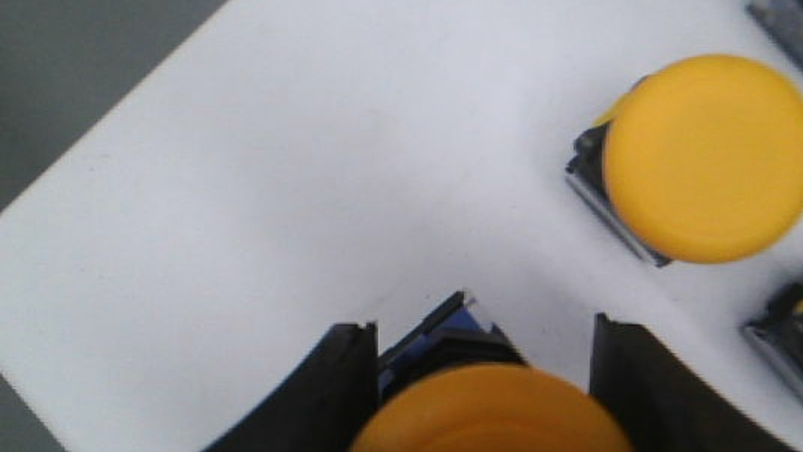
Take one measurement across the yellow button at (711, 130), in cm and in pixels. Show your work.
Actual size ≈ 3.6 cm
Opposite edges: (711, 56), (711, 262)
Size in the image = 262 − 56 = 206 px
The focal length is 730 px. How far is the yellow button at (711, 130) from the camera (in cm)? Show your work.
Depth = focal length × actual size ÷ size in the image = 730 × 3.6 ÷ 206 = 12.8 cm
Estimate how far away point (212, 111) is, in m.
0.211
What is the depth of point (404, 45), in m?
0.209
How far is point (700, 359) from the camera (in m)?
0.205
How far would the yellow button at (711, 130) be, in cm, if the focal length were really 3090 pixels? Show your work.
Depth = focal length × actual size ÷ size in the image = 3090 × 3.6 ÷ 206 = 54.0 cm
